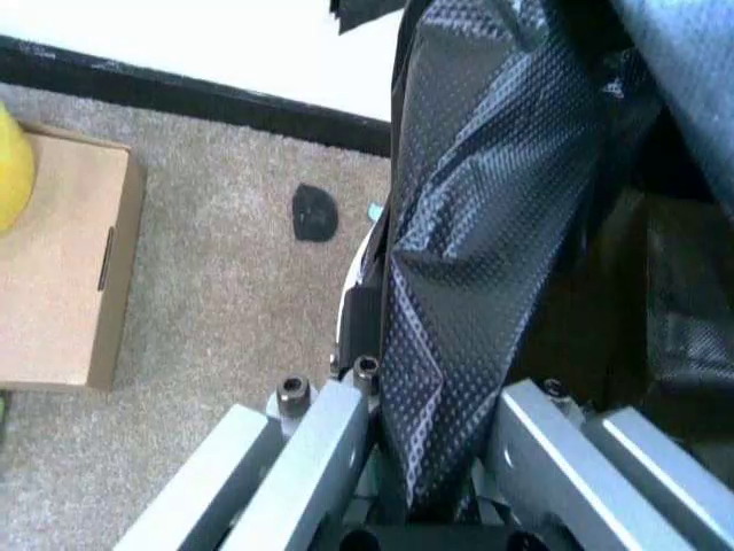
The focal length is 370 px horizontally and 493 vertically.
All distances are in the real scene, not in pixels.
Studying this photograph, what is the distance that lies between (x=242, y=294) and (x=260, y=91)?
18.4cm

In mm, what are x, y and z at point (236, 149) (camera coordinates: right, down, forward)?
(-164, -123, 478)

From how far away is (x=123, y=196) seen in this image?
1.250 ft

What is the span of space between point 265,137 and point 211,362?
0.746 feet

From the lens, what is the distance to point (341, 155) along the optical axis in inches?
20.29

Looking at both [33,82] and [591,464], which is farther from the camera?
[33,82]

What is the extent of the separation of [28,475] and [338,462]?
42.6 cm

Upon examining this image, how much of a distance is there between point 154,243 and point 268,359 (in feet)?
0.54

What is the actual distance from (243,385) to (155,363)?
0.308ft

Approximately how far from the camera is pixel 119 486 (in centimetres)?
36.1

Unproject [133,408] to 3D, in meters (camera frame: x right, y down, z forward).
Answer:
(-0.238, 0.101, 0.381)

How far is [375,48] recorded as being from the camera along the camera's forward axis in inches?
15.63

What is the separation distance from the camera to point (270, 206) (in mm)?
474

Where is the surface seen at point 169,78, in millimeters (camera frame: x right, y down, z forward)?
(-226, -173, 427)

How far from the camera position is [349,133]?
498 millimetres

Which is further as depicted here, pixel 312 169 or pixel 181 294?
pixel 312 169

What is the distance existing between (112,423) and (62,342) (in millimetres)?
81

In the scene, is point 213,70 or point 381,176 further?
point 381,176

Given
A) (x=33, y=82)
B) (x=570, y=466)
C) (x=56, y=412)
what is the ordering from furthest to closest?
(x=33, y=82), (x=56, y=412), (x=570, y=466)

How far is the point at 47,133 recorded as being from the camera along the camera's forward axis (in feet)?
1.21

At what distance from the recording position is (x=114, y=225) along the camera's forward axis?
14.43 inches

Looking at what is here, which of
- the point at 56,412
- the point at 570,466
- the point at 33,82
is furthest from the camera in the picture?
the point at 33,82

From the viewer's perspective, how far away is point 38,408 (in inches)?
14.12
